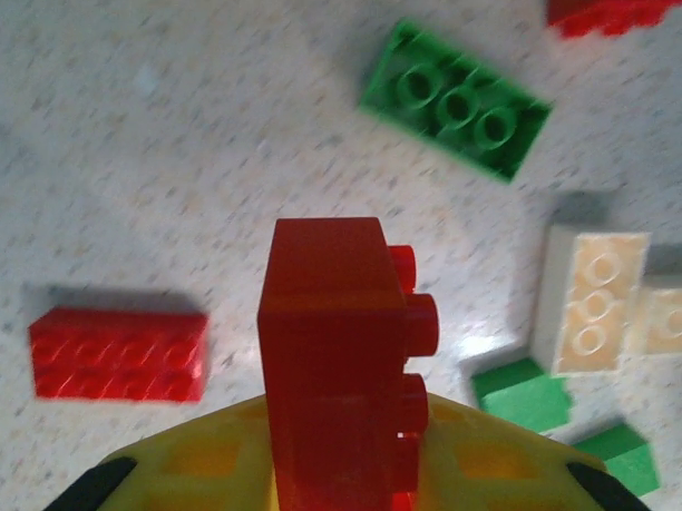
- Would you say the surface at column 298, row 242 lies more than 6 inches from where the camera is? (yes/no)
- No
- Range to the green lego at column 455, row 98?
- Estimated at 6.0 inches.
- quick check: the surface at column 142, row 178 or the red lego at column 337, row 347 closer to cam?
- The nearer one is the red lego at column 337, row 347.
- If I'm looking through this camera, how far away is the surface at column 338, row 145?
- 6.8 inches from the camera.
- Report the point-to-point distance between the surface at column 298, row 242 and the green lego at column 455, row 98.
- Around 4.1 inches.
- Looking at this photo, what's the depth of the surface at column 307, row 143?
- Estimated at 6.7 inches.
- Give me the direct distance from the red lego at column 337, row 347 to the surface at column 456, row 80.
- Just about 5.0 inches.
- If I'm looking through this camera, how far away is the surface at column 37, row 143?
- Estimated at 6.3 inches.
